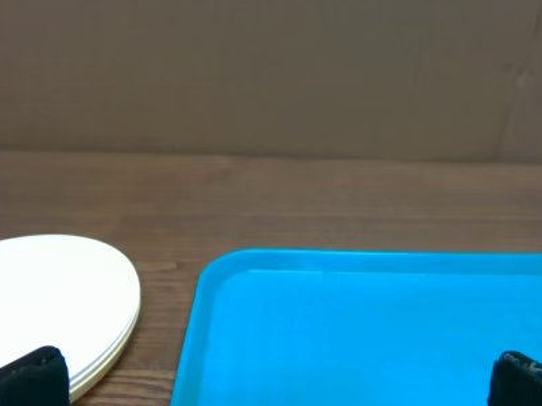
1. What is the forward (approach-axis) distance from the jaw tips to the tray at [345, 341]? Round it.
I'd say 7in.
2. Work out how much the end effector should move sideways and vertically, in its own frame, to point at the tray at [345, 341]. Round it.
Move the gripper 2in to the right and 6in down.
